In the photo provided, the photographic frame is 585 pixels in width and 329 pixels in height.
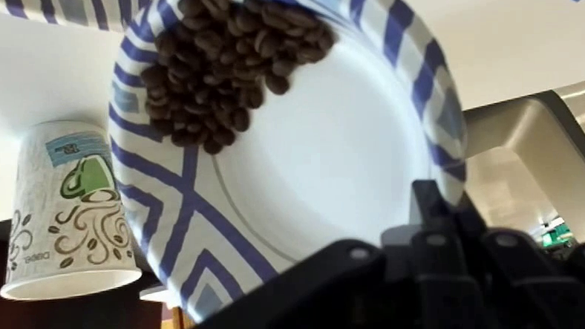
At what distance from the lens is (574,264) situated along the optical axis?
0.374 feet

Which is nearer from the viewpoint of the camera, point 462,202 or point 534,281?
point 534,281

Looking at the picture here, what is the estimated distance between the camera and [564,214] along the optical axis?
1492mm

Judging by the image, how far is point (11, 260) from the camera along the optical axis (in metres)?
0.373

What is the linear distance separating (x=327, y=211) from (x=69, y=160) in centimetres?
24.6

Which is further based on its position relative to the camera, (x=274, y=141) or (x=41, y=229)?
(x=41, y=229)

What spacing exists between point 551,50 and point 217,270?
0.350 meters

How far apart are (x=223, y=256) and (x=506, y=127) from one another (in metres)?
1.381

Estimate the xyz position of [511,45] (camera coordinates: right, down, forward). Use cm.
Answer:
(17.1, -9.3, 41.2)

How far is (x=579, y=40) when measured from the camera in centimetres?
42.5

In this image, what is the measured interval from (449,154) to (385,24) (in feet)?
0.122

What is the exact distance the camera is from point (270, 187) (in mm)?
223

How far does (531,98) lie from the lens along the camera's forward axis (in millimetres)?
1336

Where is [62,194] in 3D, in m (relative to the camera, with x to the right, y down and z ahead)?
(-0.153, 0.020, 0.380)

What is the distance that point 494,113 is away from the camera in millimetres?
1348

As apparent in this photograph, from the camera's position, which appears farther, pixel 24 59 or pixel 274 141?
pixel 24 59

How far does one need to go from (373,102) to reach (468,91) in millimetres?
334

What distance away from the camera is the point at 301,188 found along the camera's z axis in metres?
0.217

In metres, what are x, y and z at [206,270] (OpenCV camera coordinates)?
(-0.033, 0.042, 0.218)

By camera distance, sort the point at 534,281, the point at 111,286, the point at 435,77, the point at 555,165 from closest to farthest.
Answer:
the point at 534,281 → the point at 435,77 → the point at 111,286 → the point at 555,165

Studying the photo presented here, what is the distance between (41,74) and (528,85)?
0.404m

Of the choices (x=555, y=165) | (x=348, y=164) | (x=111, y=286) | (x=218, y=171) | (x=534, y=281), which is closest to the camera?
(x=534, y=281)

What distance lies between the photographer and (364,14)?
140 mm
